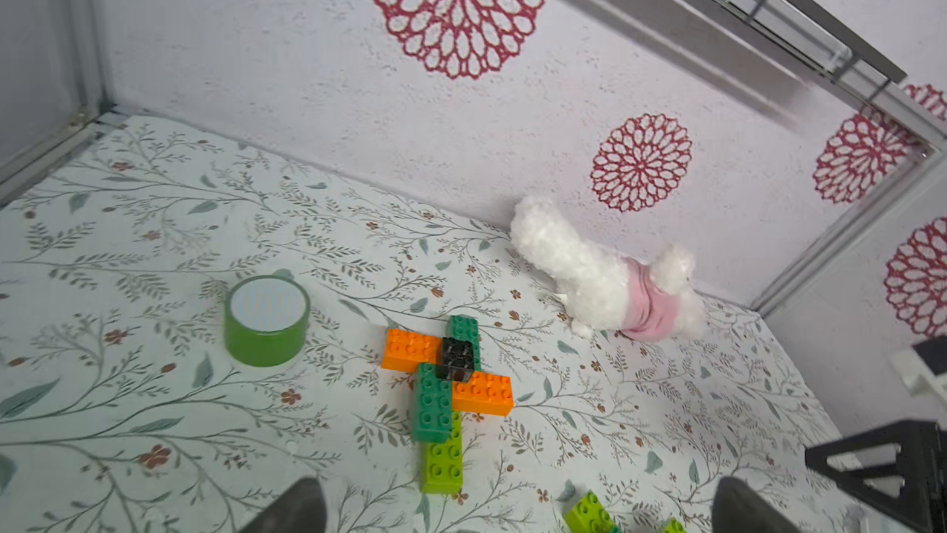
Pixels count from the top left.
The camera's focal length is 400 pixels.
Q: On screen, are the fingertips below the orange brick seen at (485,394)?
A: Yes.
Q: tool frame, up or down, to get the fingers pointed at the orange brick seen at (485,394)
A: Down.
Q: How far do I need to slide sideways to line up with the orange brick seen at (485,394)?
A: Left: 3.7cm.
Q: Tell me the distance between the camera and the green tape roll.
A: 33.3cm.
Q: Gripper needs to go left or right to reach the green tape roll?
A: Left.
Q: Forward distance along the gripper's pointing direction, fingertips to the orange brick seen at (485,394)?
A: 23.6cm.
